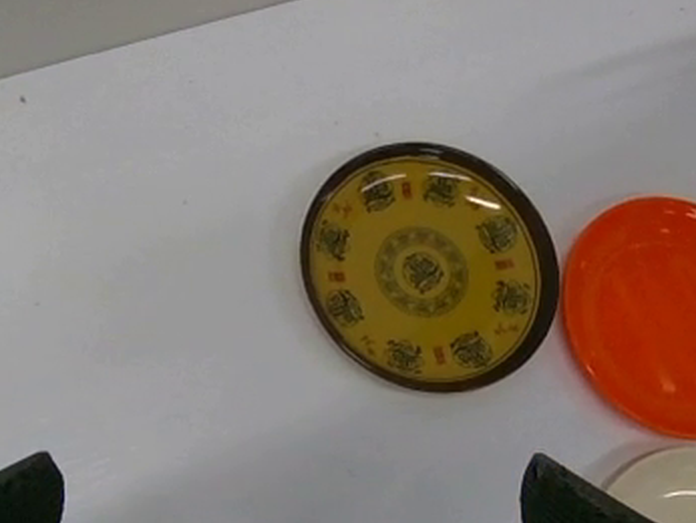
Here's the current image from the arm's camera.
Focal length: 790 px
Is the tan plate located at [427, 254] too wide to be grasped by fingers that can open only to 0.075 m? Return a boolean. true
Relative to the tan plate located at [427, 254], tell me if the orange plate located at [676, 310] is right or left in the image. right
